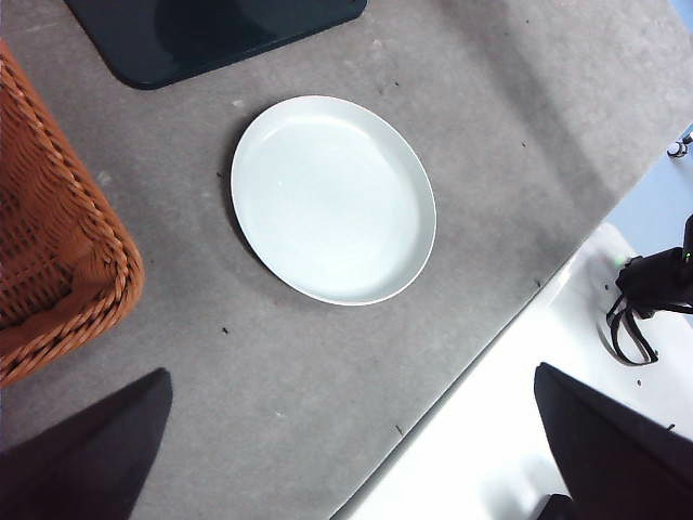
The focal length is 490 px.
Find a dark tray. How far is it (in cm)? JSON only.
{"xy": [217, 33], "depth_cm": 41.4}
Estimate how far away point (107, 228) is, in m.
0.279
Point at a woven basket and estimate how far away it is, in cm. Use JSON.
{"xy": [49, 271], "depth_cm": 31.1}
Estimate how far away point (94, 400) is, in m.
0.311
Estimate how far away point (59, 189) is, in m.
0.285
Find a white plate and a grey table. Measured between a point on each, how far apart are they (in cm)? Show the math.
White plate: at (332, 199), depth ~ 42.2 cm
Grey table: at (509, 184), depth ~ 52.8 cm
Difference across the image ~ 18.7 cm
Depth difference = 52.8 - 42.2 = 10.6 cm
Straight-line distance = sqrt(difference across the image**2 + depth difference**2) = sqrt(18.7**2 + 10.6**2) = 21.5 cm
